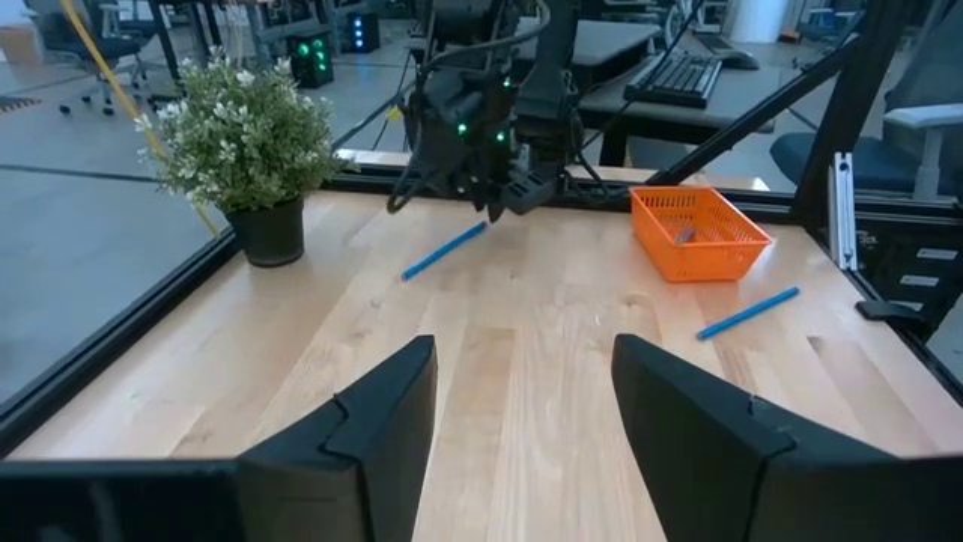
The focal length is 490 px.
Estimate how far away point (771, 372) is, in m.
0.430
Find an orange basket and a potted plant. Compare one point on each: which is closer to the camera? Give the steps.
Orange basket: at (670, 213), depth: about 65.3 cm
Potted plant: at (249, 157), depth: about 45.1 cm
Depths: 45.1 < 65.3
Closer to the camera: potted plant
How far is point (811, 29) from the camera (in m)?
4.755
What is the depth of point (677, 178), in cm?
66.3
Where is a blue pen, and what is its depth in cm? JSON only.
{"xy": [768, 303], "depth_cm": 50.8}
